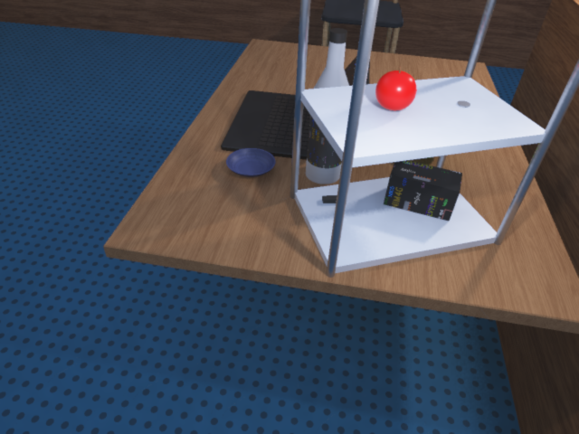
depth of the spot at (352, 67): 1.106 metres
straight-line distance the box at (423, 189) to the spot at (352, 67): 0.450 metres
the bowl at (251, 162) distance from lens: 0.975 metres
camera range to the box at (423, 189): 0.808 metres
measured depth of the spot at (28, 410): 1.152 metres
